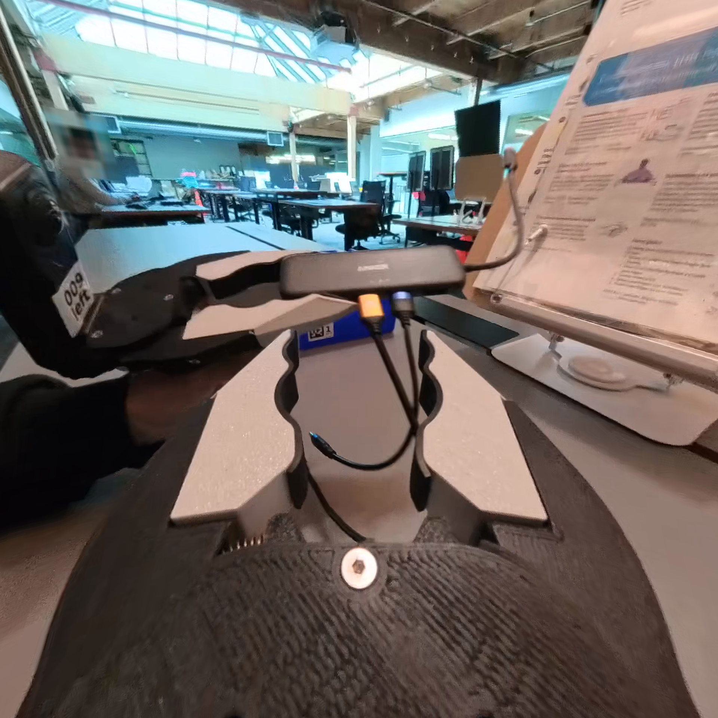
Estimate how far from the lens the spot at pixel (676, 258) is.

approximately 26.2 cm

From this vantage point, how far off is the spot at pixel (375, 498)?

approximately 24.2 cm

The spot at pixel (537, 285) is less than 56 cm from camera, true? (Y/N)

Y

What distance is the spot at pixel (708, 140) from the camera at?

approximately 26.0 cm

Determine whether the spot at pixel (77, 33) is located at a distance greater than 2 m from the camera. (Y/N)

Y

